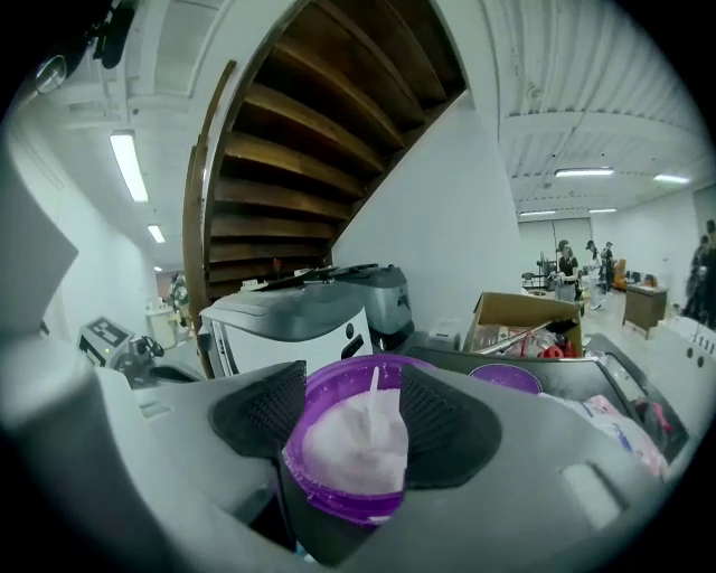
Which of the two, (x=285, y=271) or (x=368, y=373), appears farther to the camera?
(x=285, y=271)

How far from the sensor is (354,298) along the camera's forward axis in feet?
2.031

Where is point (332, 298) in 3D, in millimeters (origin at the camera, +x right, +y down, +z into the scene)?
(-69, 49, 512)

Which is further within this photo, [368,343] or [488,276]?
[488,276]

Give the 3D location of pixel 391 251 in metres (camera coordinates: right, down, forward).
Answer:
(0.314, -0.273, 1.456)

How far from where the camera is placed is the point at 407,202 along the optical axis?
1298 mm

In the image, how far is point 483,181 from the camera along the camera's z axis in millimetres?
970

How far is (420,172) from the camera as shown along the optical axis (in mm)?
1194

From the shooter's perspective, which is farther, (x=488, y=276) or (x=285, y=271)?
(x=285, y=271)

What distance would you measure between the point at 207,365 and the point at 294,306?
1.351 m

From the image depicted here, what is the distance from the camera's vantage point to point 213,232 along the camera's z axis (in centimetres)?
91.4

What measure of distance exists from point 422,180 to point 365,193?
1.717 feet

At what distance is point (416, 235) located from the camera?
1.313 meters

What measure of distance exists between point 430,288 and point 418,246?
0.352 meters

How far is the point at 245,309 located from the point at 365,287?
696mm

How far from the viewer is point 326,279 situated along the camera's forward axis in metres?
0.558

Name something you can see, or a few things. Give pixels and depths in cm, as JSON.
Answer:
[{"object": "scoop handle", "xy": [374, 385], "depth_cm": 20.5}]

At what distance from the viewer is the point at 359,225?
1588 millimetres
